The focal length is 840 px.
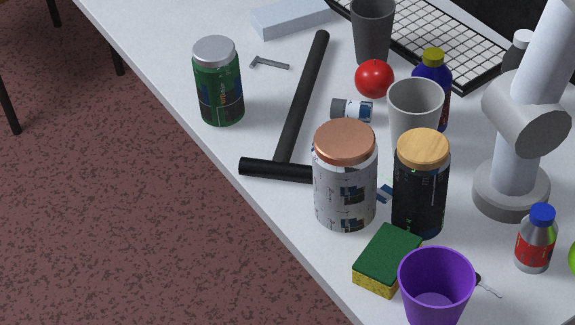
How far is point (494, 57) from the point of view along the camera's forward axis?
4.422ft

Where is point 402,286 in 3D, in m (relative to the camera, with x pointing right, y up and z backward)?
(0.133, -0.144, -0.974)

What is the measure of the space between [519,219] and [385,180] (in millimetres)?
193

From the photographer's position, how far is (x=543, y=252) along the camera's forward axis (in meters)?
1.038

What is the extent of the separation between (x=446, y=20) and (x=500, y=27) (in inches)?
19.77

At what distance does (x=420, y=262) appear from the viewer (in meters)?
1.022

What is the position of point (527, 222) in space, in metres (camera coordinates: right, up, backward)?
(0.294, -0.073, -1.028)

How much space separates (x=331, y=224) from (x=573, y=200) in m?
0.336

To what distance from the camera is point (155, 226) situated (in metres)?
2.246

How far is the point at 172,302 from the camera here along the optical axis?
6.792ft

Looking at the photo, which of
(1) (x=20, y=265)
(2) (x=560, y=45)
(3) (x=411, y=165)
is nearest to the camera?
(2) (x=560, y=45)

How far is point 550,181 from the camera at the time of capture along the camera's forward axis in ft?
3.864

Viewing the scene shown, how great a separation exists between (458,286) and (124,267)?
1.302 m

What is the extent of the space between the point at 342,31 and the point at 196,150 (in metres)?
1.073

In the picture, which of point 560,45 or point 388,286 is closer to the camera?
point 560,45

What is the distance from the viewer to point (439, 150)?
1.021m

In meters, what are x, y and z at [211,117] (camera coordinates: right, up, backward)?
(-0.116, 0.068, -1.277)

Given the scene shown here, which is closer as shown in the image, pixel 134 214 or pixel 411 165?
pixel 411 165

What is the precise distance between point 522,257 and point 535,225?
0.195 ft

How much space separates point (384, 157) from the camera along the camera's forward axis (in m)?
1.230

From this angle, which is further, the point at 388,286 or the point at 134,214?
the point at 134,214

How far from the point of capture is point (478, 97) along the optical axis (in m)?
1.309

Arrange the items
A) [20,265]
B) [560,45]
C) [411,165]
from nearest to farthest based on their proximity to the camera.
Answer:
1. [560,45]
2. [411,165]
3. [20,265]
